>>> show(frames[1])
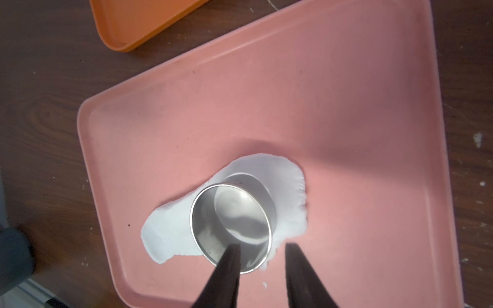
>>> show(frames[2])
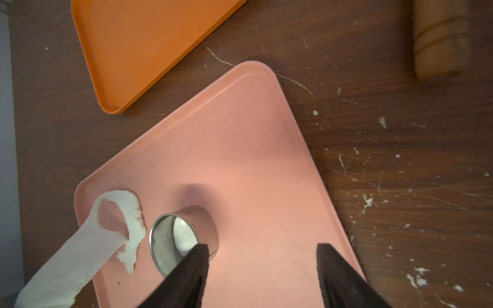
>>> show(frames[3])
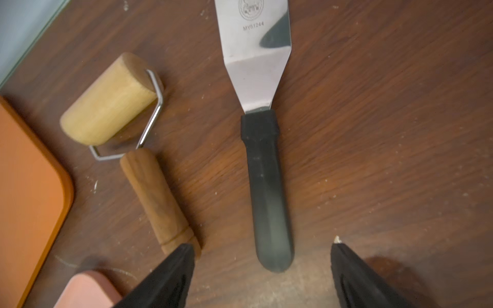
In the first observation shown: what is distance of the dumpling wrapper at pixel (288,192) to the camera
That's 167 mm.
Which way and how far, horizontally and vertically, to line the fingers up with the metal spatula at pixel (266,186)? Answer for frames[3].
Needs 13 mm right and 2 mm up to point at the metal spatula at pixel (266,186).
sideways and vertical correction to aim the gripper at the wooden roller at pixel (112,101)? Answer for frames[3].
Move 127 mm left and 58 mm up to align with the wooden roller at pixel (112,101).
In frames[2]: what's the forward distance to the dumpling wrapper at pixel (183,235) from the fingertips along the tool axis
86 mm more.
